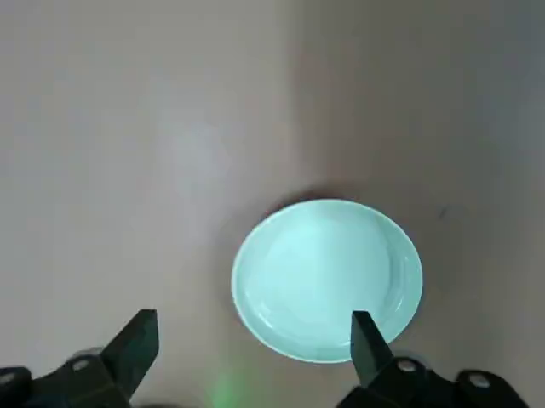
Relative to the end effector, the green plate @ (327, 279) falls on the right.
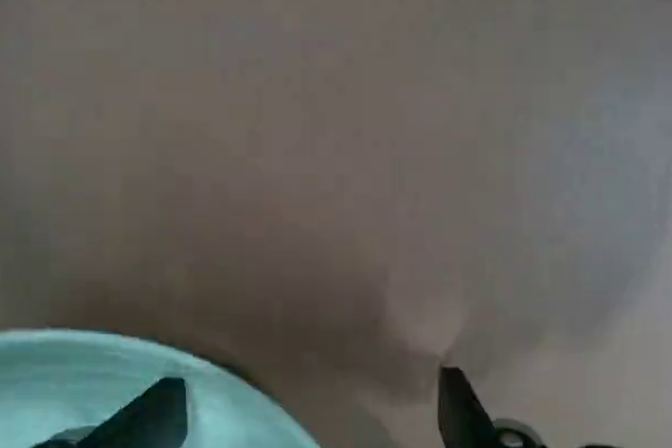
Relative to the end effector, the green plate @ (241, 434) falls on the left.
